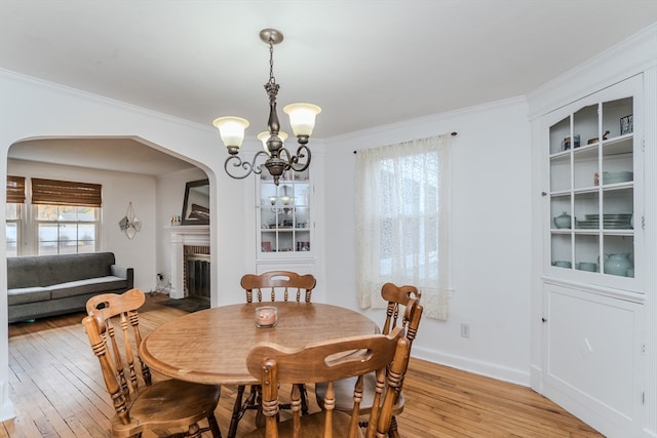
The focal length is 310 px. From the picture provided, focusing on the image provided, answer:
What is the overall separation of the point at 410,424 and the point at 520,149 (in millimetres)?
2394

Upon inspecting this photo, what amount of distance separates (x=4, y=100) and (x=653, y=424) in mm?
4621

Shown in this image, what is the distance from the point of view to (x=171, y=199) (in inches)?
247

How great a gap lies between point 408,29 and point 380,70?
48 centimetres

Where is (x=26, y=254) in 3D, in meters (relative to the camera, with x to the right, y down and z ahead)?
(-4.83, 0.57, 4.97)

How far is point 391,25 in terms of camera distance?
5.62 ft

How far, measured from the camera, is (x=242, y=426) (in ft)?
7.01

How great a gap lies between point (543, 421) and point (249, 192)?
3.44 metres

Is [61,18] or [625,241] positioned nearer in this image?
[61,18]

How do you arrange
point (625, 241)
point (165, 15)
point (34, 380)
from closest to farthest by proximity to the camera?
1. point (165, 15)
2. point (625, 241)
3. point (34, 380)

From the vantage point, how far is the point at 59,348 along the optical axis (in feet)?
11.7

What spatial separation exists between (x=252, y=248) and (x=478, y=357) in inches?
105

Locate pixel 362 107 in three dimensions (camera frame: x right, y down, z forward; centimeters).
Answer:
(32, -105, 293)

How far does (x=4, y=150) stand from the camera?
87.0 inches

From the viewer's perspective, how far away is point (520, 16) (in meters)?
1.66

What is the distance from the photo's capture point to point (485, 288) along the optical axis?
291cm

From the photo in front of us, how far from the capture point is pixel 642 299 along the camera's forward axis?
1856 millimetres

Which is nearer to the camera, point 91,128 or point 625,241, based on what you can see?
point 625,241

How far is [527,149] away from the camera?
271 cm

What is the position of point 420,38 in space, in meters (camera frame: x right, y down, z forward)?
(0.54, -1.07, 1.84)

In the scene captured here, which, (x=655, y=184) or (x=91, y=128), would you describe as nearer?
(x=655, y=184)

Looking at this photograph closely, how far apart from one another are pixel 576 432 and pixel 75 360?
4439 mm

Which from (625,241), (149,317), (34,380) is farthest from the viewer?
(149,317)
